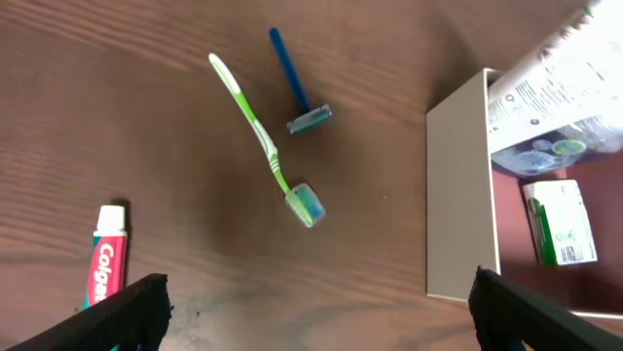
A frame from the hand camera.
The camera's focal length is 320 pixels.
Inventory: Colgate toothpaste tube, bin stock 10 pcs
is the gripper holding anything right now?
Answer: No, nothing between the jaws
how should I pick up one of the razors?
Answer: Grip it by the handle and keep clear of the blade head.
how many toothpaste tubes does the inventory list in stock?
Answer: 10 pcs
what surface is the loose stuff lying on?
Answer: It's lying on a brown wooden surface with visible grain.
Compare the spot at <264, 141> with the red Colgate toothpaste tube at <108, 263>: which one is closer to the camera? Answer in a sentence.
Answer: It looks like the red Colgate toothpaste tube is nearer.
